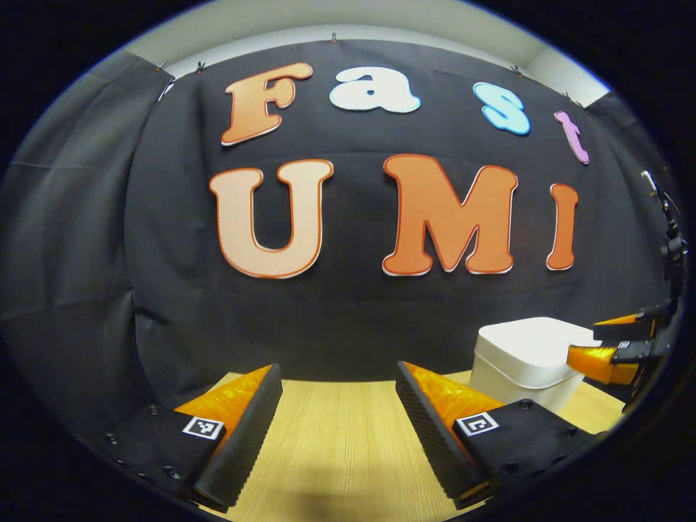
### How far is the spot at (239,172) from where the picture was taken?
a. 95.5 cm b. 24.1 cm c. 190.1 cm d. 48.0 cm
d

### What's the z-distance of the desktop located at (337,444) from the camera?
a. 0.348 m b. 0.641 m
a

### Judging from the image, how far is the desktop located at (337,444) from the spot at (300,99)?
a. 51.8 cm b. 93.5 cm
b

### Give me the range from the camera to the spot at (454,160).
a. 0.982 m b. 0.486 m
b

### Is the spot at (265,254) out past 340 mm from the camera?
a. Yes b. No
a

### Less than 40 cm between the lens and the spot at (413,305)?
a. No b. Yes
a

